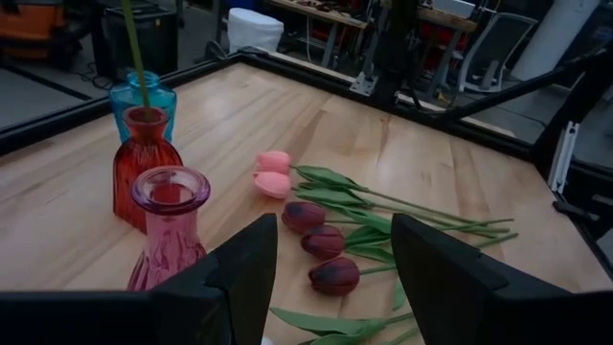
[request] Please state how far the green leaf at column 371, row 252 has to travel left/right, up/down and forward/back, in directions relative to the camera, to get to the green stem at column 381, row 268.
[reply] 7mm right, 13mm down, 19mm back
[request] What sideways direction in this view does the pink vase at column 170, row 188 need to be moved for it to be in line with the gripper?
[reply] Right
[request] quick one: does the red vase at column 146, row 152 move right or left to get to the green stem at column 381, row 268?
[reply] Right
